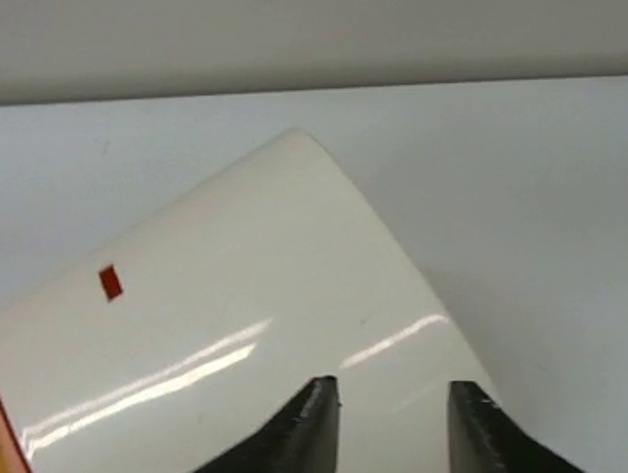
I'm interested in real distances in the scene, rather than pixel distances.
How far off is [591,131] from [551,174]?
0.166 ft

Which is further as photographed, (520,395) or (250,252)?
(520,395)

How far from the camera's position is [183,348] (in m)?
0.272

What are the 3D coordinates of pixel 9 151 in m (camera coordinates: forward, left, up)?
(0.633, 0.258, 0.071)

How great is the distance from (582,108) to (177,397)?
427 millimetres

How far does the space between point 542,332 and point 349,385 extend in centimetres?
28.1

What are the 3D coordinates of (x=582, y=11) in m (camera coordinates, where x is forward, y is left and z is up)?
(0.505, -0.197, 0.164)

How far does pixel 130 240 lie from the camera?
321 millimetres

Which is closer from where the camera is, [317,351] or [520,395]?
[317,351]

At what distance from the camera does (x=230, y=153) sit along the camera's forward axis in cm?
59.4

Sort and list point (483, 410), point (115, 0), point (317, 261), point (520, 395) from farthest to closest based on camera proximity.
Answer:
1. point (115, 0)
2. point (520, 395)
3. point (317, 261)
4. point (483, 410)

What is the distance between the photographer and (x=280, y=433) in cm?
10.9

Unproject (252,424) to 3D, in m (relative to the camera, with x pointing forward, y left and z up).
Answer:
(0.257, 0.023, -0.070)

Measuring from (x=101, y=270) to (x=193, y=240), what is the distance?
0.140 ft

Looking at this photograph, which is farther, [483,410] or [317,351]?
[317,351]

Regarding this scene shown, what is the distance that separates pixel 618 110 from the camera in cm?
54.8

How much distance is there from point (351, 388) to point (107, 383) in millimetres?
93

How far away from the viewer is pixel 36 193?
0.613m

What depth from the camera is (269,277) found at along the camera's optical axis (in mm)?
280

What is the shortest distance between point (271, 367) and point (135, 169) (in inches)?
14.95

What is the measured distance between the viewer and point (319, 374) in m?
0.261

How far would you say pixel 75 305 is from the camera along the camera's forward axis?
29.8 cm

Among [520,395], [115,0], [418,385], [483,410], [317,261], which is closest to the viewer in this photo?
[483,410]
